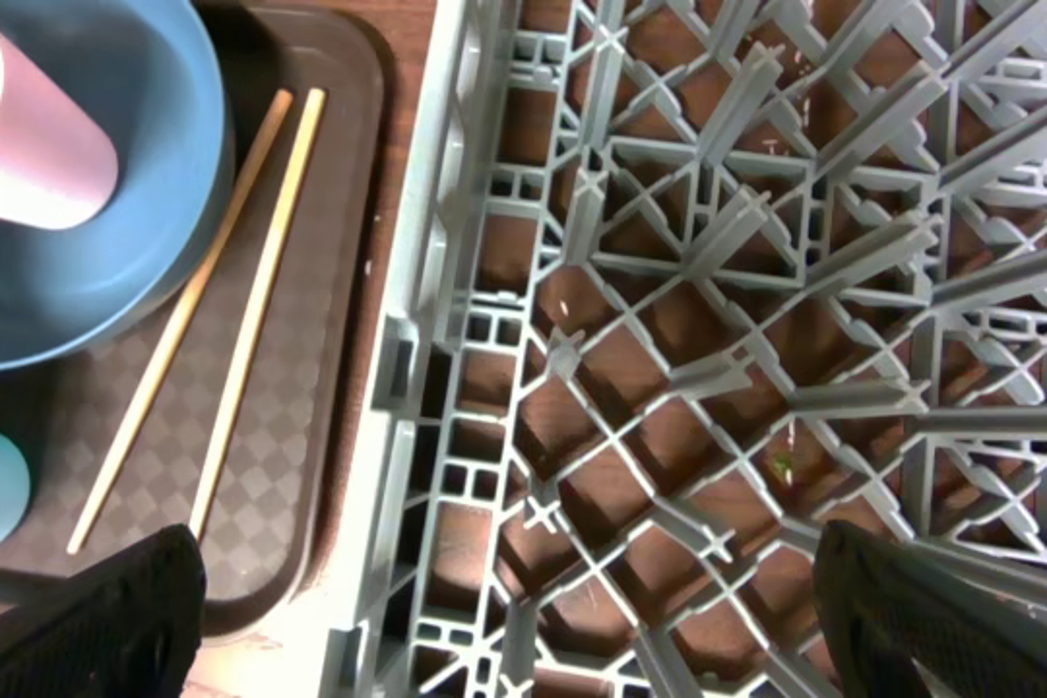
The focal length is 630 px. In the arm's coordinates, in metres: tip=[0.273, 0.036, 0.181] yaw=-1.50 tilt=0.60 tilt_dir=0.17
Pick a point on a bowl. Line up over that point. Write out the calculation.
Bowl: at (2, 291)
Spot straight below the gripper: (522, 496)
Error right in the image ≈ -0.255 m
Error up in the image ≈ 0.094 m
Image right, in the arm's axes = (cos(yaw), sin(yaw)) = (cos(-1.50), sin(-1.50)) = (0.071, -0.997)
Image up, in the arm's axes = (-sin(yaw), cos(yaw)) = (0.997, 0.071)
Move = error right * image right + error up * image up = -0.255 * (0.071, -0.997) + 0.094 * (0.997, 0.071) = (0.076, 0.261) m
New position = tip + move = (0.273, 0.036) + (0.076, 0.261) = (0.349, 0.297) m
Distance to move = sqrt(0.076^2 + 0.261^2) = 0.272 m
Lined up already (within 0.02 m)? 0.272 >= 0.02, so no
